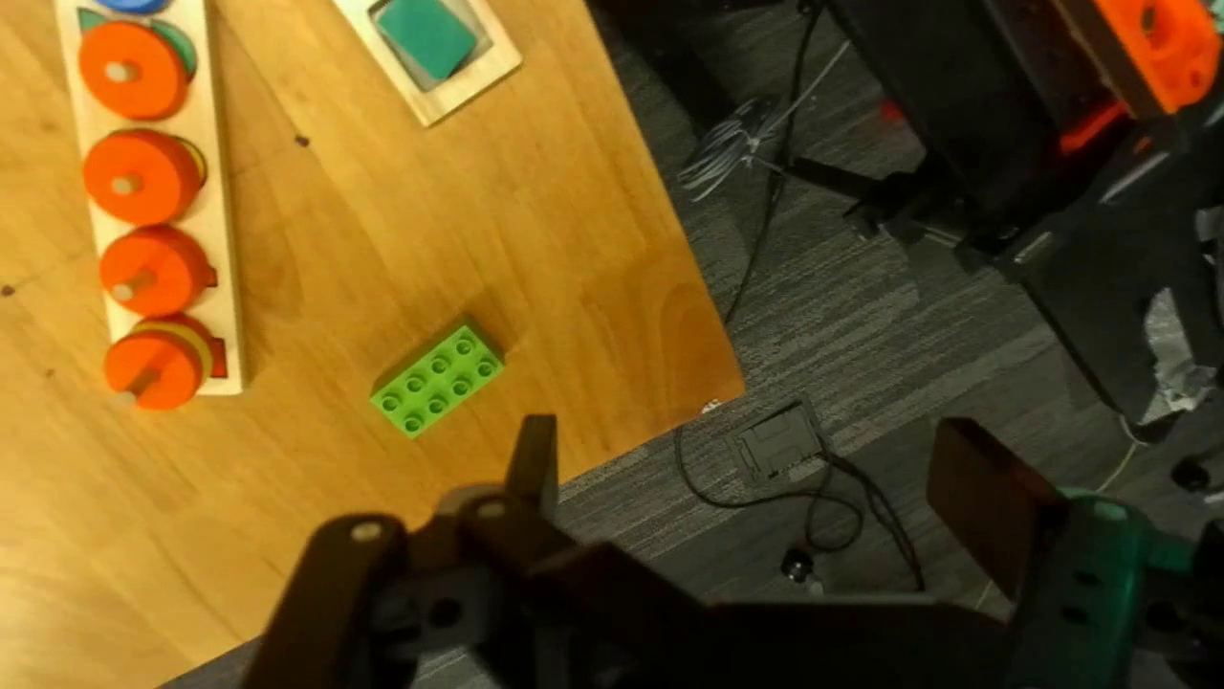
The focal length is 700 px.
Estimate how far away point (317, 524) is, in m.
0.397
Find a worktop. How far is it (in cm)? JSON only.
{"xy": [593, 240], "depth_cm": 36.2}
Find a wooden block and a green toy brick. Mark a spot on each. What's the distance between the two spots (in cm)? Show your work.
Wooden block: pixel (218, 228), depth ≈ 31.6 cm
Green toy brick: pixel (437, 382), depth ≈ 35.5 cm
Difference in the image plane ≈ 11.4 cm
Depth difference = 35.5 − 31.6 = 3.9 cm
Distance = √(difference in the image plane² + depth difference²) = √(11.4² + 3.9²) = 12.0 cm
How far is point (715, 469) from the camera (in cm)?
147.5
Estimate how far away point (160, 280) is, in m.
0.301
